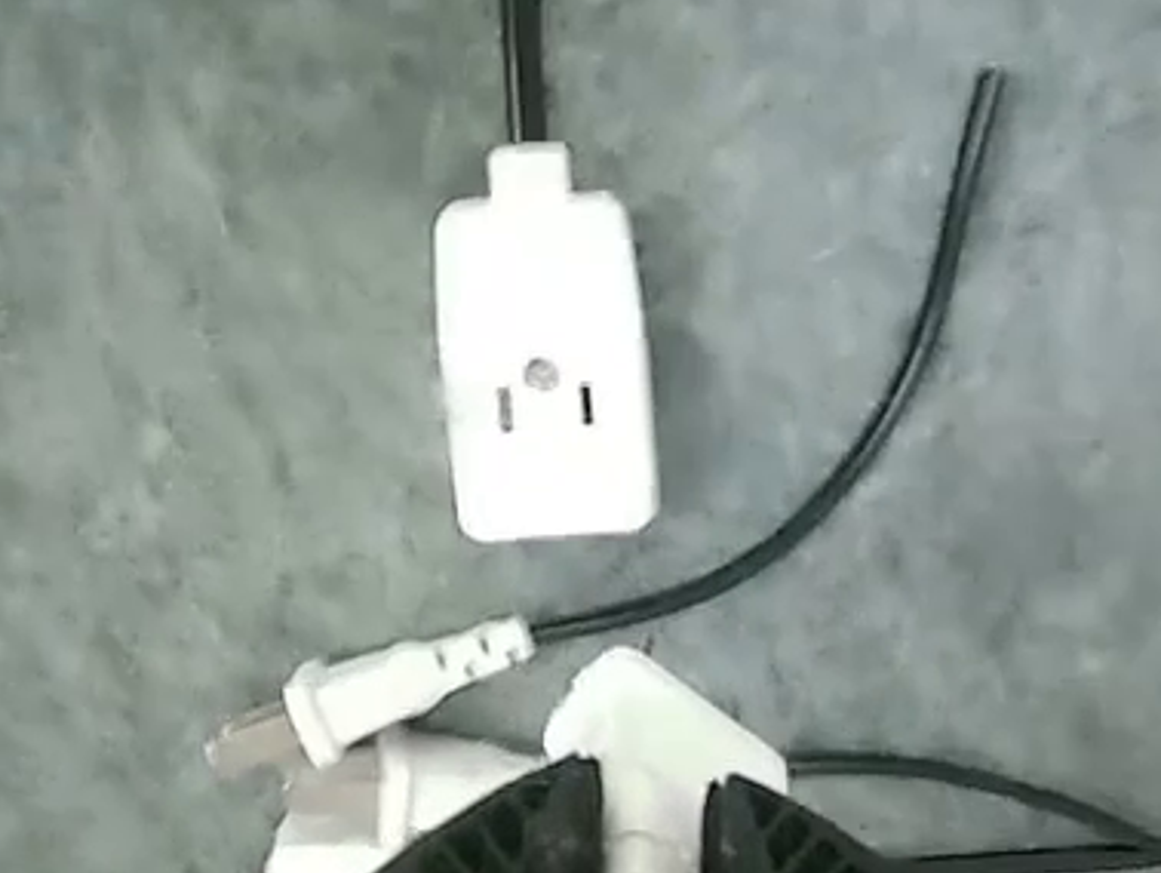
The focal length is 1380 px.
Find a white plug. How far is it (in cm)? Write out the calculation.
Pixel: (539, 305)
Opposite edges: (527, 144), (558, 537)
Apparent size = sqrt((558 - 527)^2 + (537 - 144)^2) = 394 px
Actual size: about 5.6 cm
Depth = focal length * actual size / apparent size = 1380 * 5.6 / 394 = 19.6 cm
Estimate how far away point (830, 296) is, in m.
0.222
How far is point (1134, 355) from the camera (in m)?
0.229
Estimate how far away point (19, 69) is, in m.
0.203
